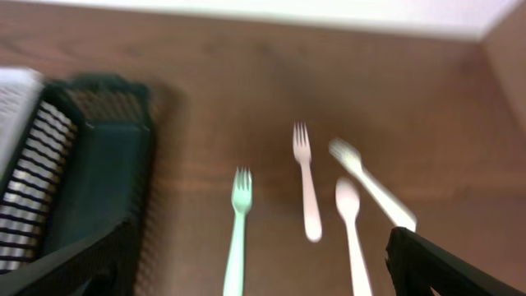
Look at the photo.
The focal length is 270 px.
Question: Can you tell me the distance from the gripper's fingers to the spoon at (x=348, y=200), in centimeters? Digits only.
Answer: 29.9

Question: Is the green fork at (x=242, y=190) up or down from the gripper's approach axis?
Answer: down

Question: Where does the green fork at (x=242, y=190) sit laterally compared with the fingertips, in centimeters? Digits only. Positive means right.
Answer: -2.6

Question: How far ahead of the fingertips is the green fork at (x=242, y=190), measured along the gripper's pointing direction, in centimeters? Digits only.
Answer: 23.0

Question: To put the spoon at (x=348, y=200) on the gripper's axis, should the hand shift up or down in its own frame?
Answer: down

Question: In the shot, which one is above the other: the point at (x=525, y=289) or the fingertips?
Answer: the fingertips

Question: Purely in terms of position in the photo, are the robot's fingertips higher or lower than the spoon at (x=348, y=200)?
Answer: lower

